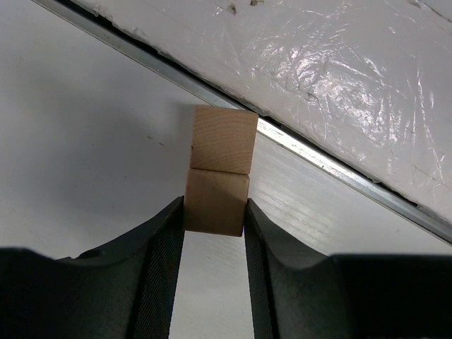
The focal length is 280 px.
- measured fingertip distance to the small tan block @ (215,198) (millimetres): 16
